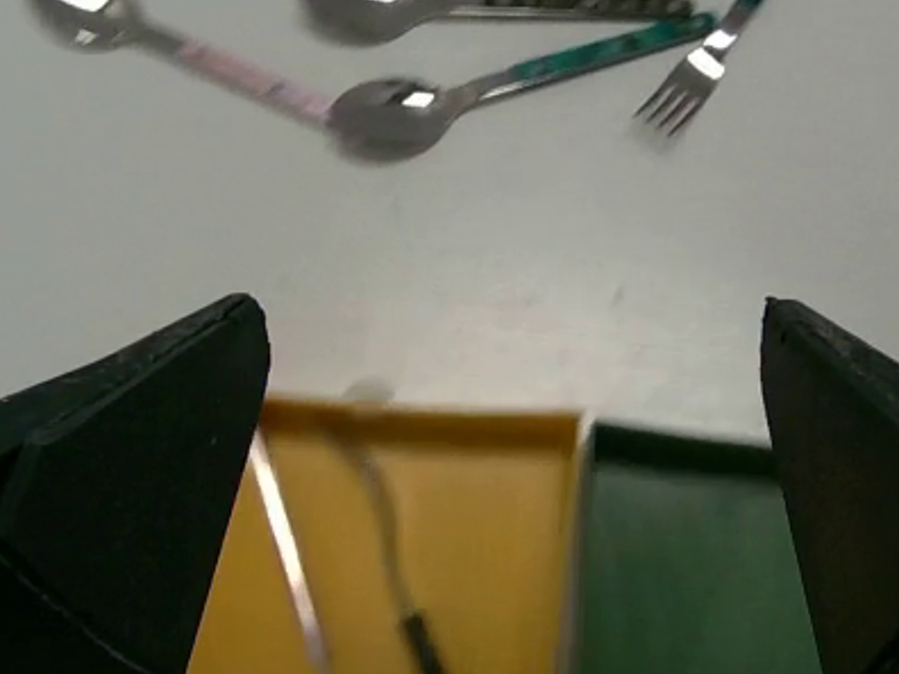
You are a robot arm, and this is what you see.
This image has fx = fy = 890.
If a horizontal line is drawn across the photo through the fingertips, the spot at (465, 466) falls below it.
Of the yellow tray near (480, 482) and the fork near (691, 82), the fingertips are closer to the yellow tray.
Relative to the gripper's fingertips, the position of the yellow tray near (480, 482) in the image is lower.
